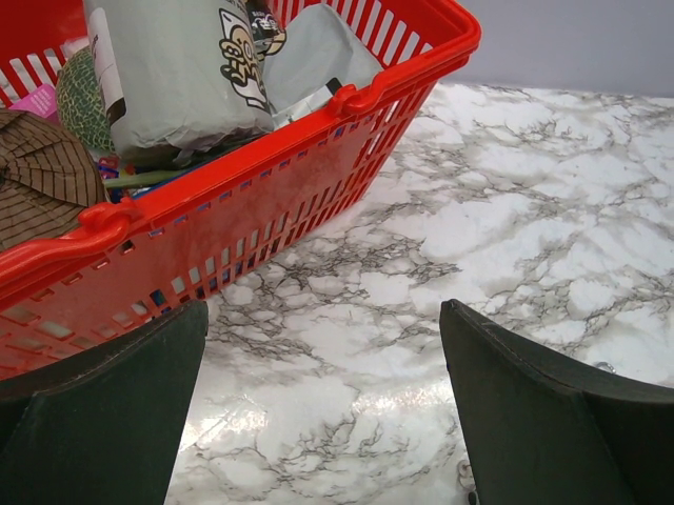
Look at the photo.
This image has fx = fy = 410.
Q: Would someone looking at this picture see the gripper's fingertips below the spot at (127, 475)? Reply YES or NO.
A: NO
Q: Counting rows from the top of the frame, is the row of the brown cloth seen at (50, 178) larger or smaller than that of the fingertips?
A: smaller
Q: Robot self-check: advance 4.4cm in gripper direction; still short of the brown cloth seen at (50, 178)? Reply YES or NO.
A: YES
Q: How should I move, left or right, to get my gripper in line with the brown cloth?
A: left
